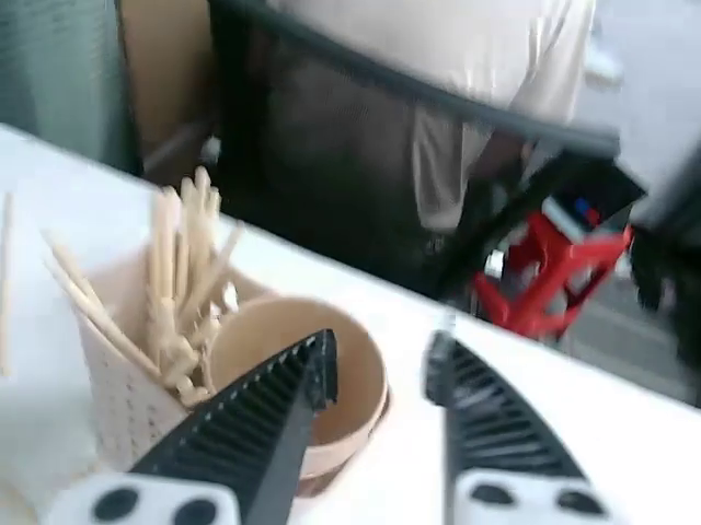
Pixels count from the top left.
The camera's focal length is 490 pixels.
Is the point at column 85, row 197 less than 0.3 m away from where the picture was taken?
No

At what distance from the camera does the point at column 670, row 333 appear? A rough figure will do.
1.9 m

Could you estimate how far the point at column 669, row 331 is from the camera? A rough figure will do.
1.9 m

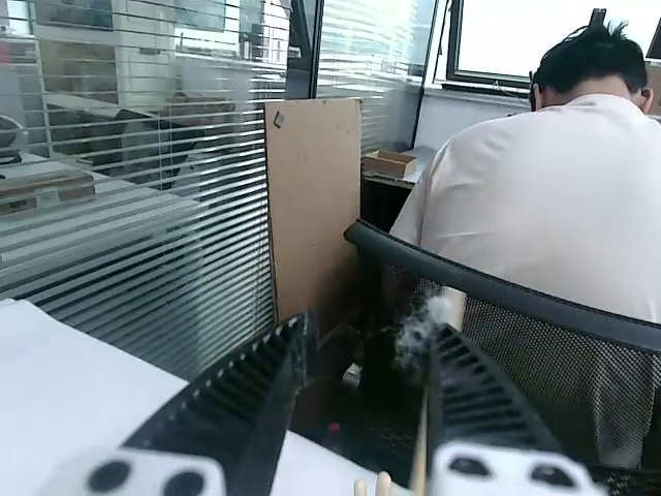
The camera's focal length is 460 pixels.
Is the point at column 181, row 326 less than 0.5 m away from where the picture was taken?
No

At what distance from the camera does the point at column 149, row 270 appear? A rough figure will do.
1.0 m

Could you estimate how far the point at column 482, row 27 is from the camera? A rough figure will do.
2.1 m

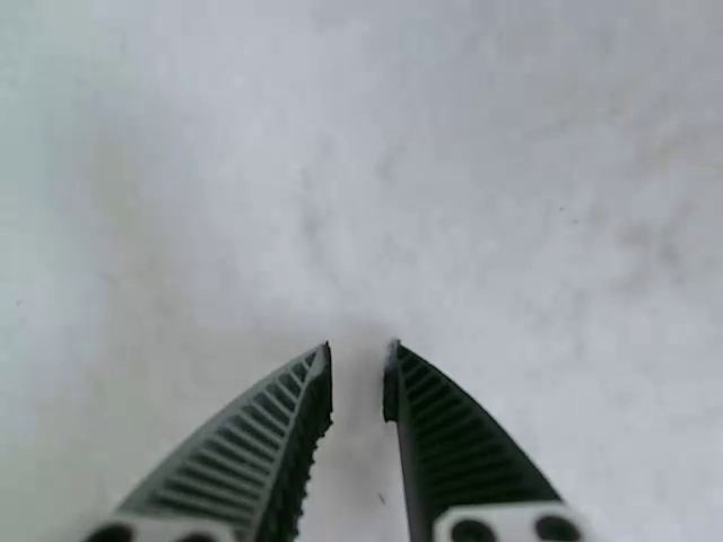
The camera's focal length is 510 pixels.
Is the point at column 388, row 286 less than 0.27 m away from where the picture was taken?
Yes

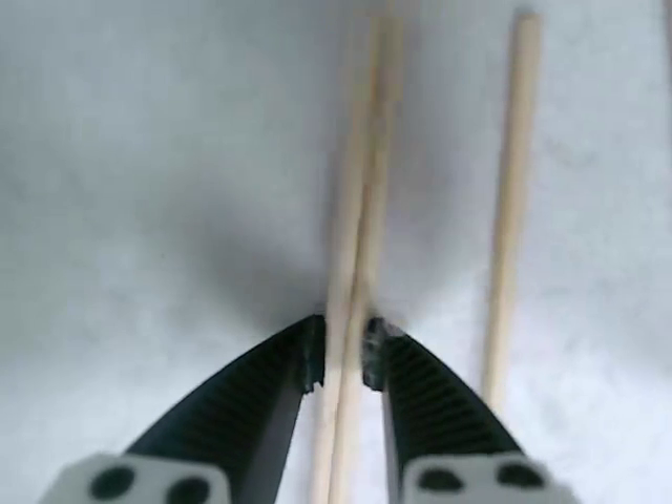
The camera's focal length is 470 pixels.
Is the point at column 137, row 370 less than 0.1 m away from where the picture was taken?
No

